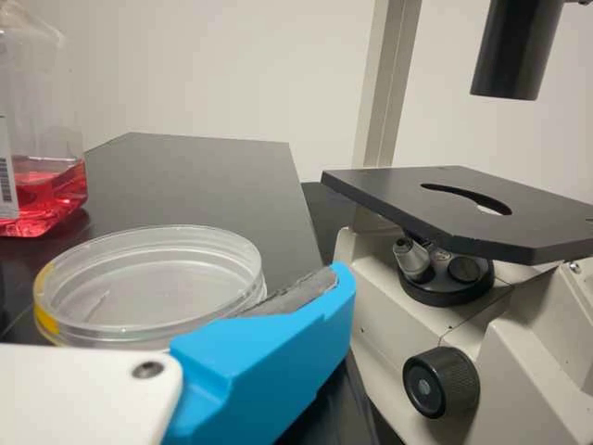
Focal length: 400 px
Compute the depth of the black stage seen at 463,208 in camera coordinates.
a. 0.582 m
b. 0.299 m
b. 0.299 m
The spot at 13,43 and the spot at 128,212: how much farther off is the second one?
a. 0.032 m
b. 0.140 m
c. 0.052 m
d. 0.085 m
d. 0.085 m
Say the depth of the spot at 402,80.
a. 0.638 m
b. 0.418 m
b. 0.418 m
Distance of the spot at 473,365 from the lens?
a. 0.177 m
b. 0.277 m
b. 0.277 m
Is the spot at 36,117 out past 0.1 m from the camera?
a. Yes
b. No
a. Yes
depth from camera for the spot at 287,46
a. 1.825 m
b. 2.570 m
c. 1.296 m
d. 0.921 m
d. 0.921 m
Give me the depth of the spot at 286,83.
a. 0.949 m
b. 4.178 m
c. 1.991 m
a. 0.949 m
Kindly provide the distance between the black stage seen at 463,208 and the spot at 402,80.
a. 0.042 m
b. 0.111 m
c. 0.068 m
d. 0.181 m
d. 0.181 m
